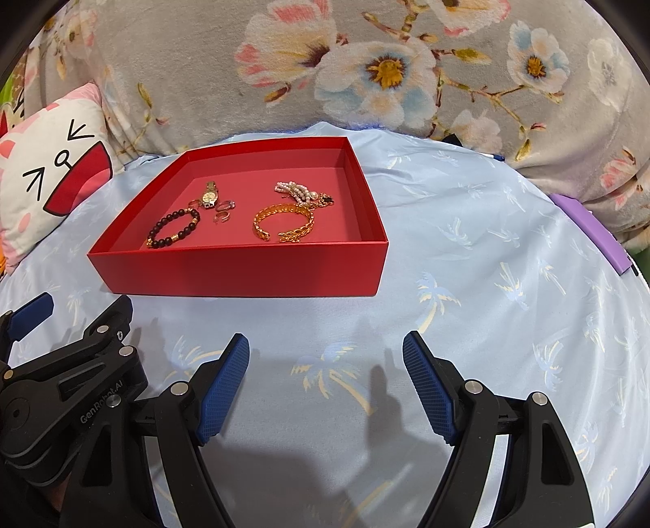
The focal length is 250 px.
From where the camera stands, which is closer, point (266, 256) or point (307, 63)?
point (266, 256)

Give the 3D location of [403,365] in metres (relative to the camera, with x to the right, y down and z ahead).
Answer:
(0.047, 0.056, 0.142)

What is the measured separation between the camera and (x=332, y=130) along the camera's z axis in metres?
0.371

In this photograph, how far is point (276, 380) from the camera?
0.441 ft

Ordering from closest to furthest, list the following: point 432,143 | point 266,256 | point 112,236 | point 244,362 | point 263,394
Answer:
point 244,362 < point 263,394 < point 266,256 < point 112,236 < point 432,143

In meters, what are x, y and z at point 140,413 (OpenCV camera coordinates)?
(-0.063, 0.047, 0.057)

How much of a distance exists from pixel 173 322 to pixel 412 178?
326 millimetres

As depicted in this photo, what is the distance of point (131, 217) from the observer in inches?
7.91

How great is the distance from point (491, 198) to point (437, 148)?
0.139 meters

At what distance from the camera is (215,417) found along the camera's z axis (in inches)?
2.72

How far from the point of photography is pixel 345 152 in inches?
12.14

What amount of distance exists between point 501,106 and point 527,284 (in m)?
0.389

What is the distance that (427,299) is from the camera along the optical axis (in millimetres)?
180

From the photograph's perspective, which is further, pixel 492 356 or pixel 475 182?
pixel 475 182

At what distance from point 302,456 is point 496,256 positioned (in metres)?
0.247

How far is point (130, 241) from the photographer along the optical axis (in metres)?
0.200

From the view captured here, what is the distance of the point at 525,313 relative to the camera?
0.542ft
